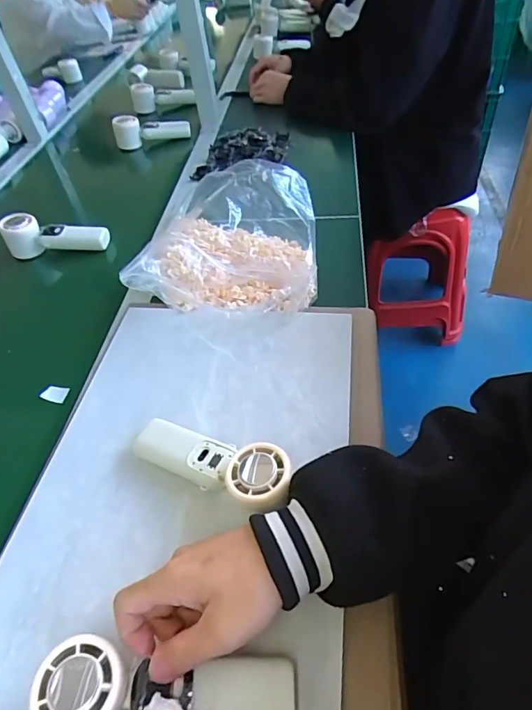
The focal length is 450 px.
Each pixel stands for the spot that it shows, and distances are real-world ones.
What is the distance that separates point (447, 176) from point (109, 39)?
1345 millimetres

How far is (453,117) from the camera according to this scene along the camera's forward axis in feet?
3.416

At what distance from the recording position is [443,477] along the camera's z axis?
30.8 cm

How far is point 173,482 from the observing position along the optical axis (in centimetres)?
42.3

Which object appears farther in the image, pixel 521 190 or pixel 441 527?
pixel 521 190

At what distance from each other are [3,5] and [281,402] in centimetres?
203.9

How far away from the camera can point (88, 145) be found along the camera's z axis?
179.6 cm

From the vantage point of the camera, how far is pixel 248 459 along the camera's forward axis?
0.376m

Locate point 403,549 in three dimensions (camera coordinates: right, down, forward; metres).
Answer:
(0.094, 0.133, 0.304)

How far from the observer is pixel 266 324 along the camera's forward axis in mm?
554

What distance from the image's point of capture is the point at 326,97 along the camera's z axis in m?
1.009

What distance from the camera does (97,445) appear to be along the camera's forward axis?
1.497 ft

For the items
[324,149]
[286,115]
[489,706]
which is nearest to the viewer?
[489,706]

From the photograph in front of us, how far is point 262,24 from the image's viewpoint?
1.512 m

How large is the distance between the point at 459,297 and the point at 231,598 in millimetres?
1287

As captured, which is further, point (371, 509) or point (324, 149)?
point (324, 149)

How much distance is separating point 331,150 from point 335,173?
4.5cm

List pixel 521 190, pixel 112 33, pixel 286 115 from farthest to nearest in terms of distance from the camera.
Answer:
pixel 112 33
pixel 286 115
pixel 521 190

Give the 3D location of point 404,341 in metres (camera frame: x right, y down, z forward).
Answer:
(0.467, -0.045, 1.510)

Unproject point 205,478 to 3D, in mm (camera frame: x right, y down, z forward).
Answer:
(-54, 109, 394)

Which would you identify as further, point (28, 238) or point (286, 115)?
point (286, 115)

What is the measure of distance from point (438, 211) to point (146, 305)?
0.872 m

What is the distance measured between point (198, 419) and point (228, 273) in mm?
216
